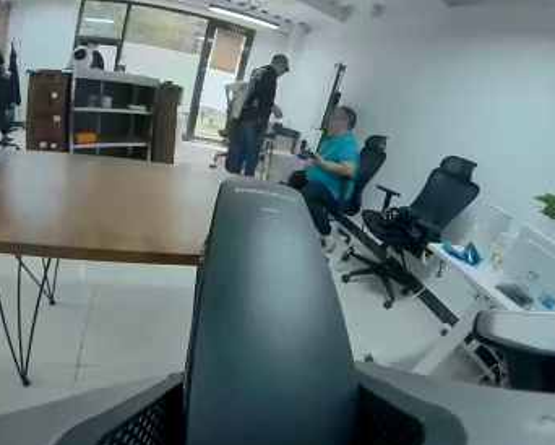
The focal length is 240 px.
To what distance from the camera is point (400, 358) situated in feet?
4.09

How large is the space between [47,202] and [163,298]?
0.85 m

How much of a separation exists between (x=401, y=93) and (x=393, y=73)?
277 millimetres

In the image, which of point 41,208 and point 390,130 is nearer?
point 41,208

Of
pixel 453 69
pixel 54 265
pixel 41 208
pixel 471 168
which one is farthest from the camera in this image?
pixel 453 69

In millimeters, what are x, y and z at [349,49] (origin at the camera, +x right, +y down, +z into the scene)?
(1006, -2298, 2884)

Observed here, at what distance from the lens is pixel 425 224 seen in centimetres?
144.4

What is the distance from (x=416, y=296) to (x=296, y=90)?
371.4 cm

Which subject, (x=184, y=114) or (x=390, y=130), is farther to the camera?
(x=184, y=114)

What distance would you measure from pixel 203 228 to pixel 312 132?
3.42 metres

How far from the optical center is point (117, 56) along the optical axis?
334.1 cm

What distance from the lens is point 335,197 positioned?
2.10 m

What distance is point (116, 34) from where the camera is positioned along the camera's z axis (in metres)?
3.17

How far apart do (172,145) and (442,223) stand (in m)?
2.36

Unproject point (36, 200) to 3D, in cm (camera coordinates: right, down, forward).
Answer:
(-52.9, -5.6, 39.2)

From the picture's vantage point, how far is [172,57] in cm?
373.8

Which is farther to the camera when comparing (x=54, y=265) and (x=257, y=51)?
(x=257, y=51)

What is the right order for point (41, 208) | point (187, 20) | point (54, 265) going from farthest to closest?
1. point (187, 20)
2. point (54, 265)
3. point (41, 208)

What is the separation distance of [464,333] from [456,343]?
0.05 metres

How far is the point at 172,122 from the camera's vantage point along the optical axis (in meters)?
2.05

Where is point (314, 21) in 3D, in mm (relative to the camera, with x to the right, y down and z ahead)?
(698, -3400, 3540)

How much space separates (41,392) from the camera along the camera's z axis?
1.670ft

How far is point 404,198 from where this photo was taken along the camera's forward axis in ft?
7.33
